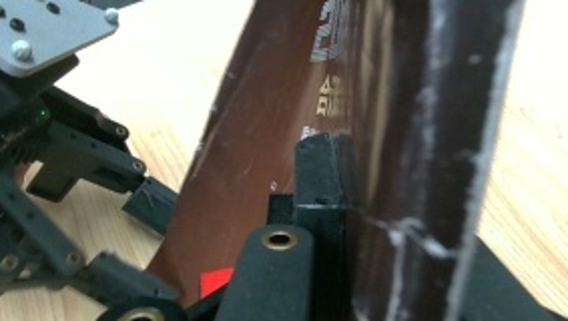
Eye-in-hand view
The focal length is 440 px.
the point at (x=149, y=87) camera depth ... 32 centimetres
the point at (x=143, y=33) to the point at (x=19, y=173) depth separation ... 17 centimetres
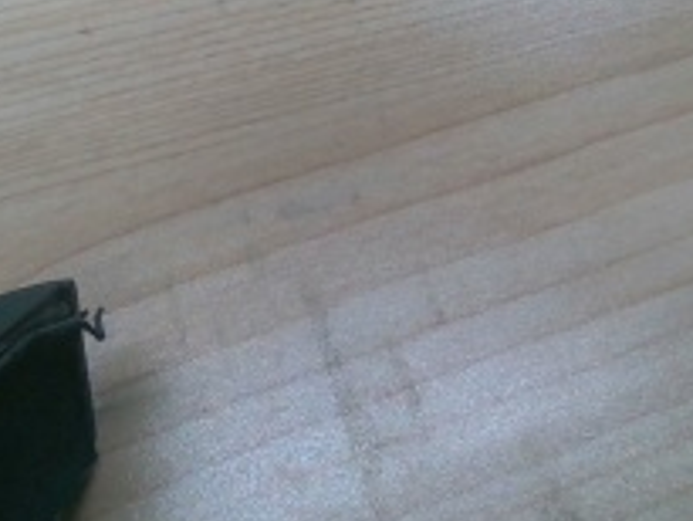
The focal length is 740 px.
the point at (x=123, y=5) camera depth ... 13 centimetres
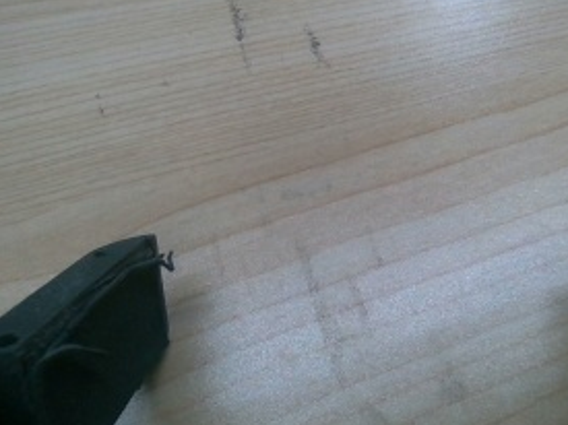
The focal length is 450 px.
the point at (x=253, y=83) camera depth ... 13 centimetres
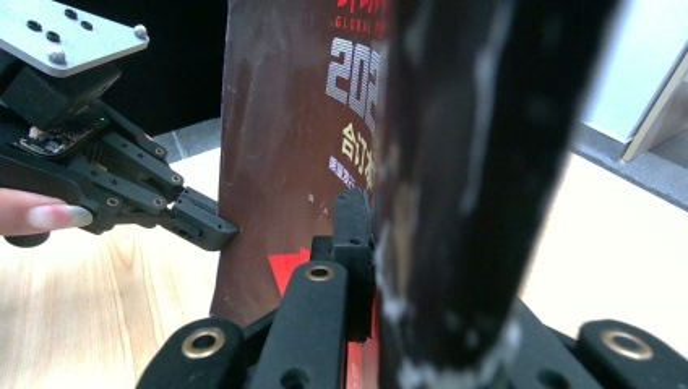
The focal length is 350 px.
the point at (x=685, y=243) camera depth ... 31 centimetres
